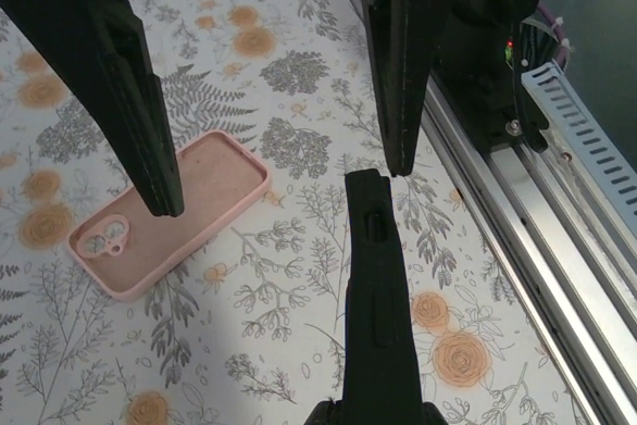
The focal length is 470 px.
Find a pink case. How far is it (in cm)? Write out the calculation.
Location: (129, 245)
Edges: (91, 274), (246, 149)
Apparent size = sqrt((246 - 91)**2 + (274 - 149)**2) = 199 px
True size ~ 15.4 cm
Depth = focal length * true size / apparent size = 470 * 15.4 / 199 = 36.4 cm
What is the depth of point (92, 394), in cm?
30.8
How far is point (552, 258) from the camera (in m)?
0.364
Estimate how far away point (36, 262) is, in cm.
34.8
